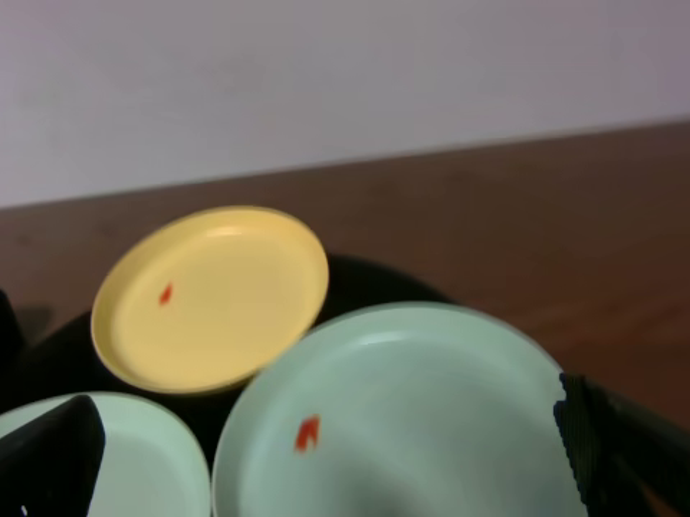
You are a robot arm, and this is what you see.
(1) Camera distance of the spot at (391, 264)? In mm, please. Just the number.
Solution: 411
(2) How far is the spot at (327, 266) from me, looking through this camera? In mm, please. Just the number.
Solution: 360
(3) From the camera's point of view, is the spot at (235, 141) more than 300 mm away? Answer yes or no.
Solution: yes
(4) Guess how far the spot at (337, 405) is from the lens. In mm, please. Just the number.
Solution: 284
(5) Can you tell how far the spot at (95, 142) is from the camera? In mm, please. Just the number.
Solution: 582
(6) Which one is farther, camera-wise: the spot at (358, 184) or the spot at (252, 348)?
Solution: spot at (358, 184)
